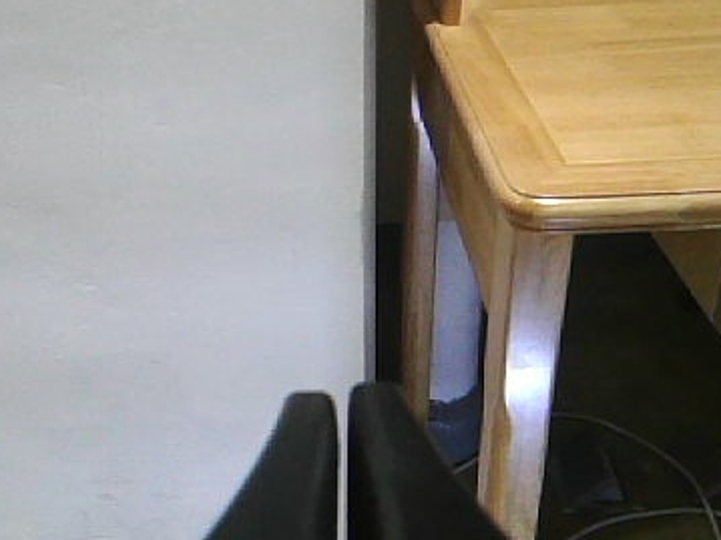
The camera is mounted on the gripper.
Report the depth value at the spot at 79,344. Answer in a sentence.
From where the picture was taken, the spot at 79,344 is about 37.8 inches away.
Measure the spot at 643,386 to the spot at 511,127, straight line. Answer in a sentence.
distance from the spot at 643,386 to the spot at 511,127 is roughly 40.2 inches
how far away is the spot at 643,386 from the camera in this shot
Answer in a sentence.
The spot at 643,386 appears at a camera distance of 62.1 inches.
Quick one: depth of the spot at 368,376? Answer in a sentence.
Measured from the camera, the spot at 368,376 is 40.5 inches away.
How far away does the spot at 687,358 sit from the point where this was shot? Answer in a sentence.
From the viewpoint of this photo, the spot at 687,358 is 64.3 inches away.
How far off is the spot at 511,127 from whoever took this picture? Answer in a sentence.
Along the camera's viewing axis, the spot at 511,127 is 25.8 inches out.
I wonder if the spot at 619,458 is further away from the camera than the spot at 304,468.
yes
Can you measure the spot at 79,344 to the spot at 687,358? Answer in a sentence.
The vector from the spot at 79,344 to the spot at 687,358 has a length of 41.2 inches.
